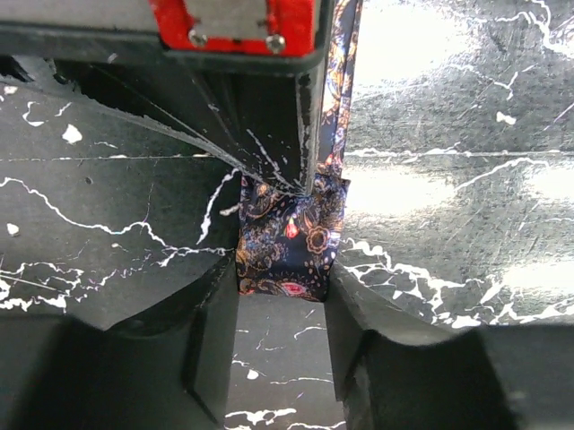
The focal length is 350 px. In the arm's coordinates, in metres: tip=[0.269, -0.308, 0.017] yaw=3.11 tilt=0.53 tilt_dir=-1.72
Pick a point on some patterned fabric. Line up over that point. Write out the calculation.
Patterned fabric: at (290, 235)
Spot straight below the gripper: (283, 263)
Offset right in the picture ≈ 0.001 m
Offset up in the picture ≈ 0.020 m
Picture right, in the arm's axes = (cos(yaw), sin(yaw)) = (cos(3.11), sin(3.11)) = (-1.000, 0.032)
Picture up, in the arm's axes = (-sin(yaw), cos(yaw)) = (-0.032, -1.000)
Move = offset right × picture right + offset up × picture up = 0.001 × (-1.000, 0.032) + 0.020 × (-0.032, -1.000) = (-0.002, -0.020) m
Target = tip + move = (0.269, -0.308) + (-0.002, -0.020) = (0.267, -0.328) m
Distance to move = √((-0.002)² + (-0.020)²) = 0.02010 m
Lined up before the move (within 0.02 m)? 0.02010 ≥ 0.02, so no
